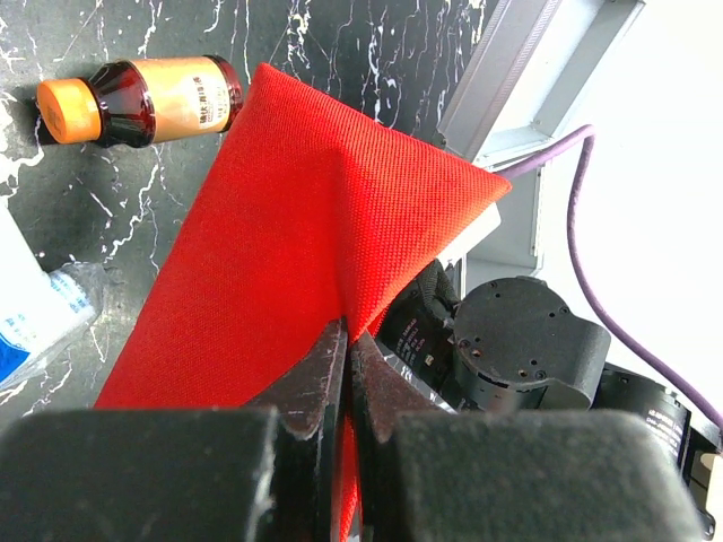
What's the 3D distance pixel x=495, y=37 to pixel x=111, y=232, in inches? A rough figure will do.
11 in
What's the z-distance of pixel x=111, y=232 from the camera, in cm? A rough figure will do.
26 cm
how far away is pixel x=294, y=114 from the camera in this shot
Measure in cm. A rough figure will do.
17 cm
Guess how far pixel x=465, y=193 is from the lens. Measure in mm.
152 mm
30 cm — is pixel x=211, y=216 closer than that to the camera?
yes
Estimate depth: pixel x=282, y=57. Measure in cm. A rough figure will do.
34 cm
